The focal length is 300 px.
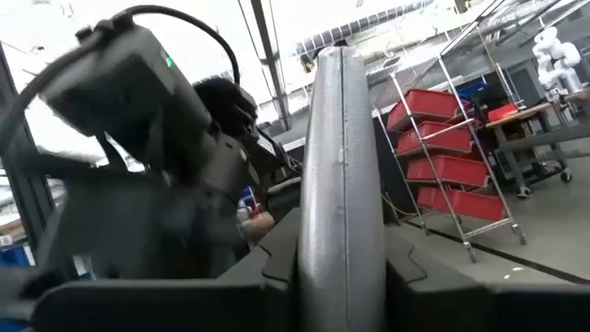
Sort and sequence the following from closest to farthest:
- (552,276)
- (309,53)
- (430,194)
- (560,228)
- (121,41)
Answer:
(121,41)
(552,276)
(560,228)
(430,194)
(309,53)

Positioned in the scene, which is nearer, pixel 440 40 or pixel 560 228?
pixel 560 228

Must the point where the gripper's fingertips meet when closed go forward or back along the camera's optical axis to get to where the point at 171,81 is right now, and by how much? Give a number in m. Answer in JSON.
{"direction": "forward", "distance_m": 0.051}

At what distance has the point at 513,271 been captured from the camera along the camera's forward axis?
6.768 ft

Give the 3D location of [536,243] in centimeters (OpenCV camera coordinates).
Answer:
(187.8, 58.5, 230.6)

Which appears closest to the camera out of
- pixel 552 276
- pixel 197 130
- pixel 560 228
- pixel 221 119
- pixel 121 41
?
pixel 121 41

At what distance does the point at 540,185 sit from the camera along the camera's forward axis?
3540 mm

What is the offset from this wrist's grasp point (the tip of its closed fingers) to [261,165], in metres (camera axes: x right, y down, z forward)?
(-0.057, -0.022, 0.289)

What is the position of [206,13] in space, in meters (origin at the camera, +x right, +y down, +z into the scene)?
(-0.926, -1.586, 3.045)

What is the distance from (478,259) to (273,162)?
263.4 centimetres

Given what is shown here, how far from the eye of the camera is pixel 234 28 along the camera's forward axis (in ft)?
10.68

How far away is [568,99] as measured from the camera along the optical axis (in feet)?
8.05

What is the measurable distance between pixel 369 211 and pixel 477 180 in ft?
9.49

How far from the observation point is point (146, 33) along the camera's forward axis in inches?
6.19

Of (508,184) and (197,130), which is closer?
(197,130)

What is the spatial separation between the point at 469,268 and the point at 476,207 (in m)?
0.53

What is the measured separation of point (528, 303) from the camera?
35mm

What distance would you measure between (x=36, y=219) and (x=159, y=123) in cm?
42.5

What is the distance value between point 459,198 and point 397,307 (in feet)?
9.39

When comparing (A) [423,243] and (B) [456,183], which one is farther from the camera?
(A) [423,243]

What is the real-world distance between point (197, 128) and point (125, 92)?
4.6 centimetres

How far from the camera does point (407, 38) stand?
4420mm

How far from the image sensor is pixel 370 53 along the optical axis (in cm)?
445.0

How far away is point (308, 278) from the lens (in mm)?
63

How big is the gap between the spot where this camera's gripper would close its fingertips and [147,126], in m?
0.12

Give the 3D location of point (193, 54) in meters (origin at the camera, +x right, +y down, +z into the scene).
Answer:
(-1.174, -1.286, 3.382)

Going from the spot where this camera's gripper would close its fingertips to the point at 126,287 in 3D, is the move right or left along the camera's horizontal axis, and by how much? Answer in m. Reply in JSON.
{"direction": "left", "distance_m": 0.030}
